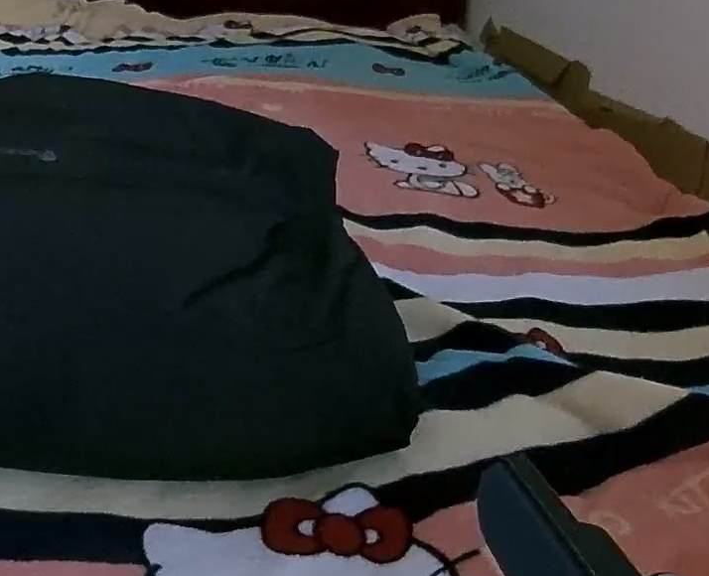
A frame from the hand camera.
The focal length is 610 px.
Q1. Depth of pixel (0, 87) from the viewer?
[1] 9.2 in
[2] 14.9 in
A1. 2

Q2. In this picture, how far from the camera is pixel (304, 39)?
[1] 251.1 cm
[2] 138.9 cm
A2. 2

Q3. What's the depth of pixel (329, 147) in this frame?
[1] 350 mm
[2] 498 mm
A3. 2

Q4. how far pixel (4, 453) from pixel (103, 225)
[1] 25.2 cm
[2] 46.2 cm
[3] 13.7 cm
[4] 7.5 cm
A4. 3

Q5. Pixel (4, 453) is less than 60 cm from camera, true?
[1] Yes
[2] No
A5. 1

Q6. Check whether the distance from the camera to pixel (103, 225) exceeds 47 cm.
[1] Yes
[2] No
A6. 2

